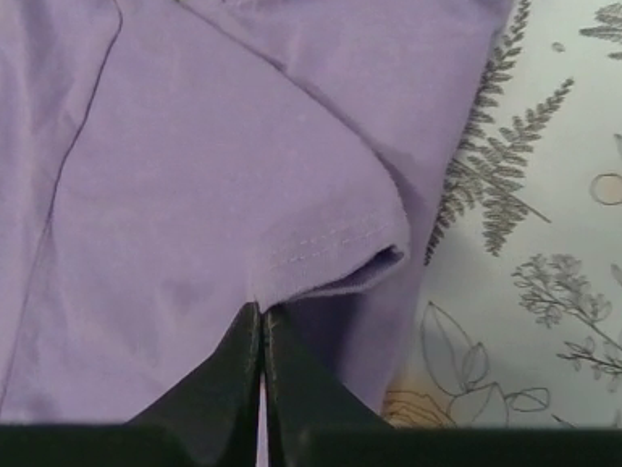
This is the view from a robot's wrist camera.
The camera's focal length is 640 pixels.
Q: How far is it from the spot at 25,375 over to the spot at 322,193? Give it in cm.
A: approx. 14.8 cm
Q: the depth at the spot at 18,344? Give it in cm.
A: approx. 24.8 cm
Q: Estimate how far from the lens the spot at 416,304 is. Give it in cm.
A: approx. 18.3 cm
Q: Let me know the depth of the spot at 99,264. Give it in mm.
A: approx. 235 mm
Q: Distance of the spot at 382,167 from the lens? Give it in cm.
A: approx. 17.9 cm
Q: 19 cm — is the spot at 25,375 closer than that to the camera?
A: no
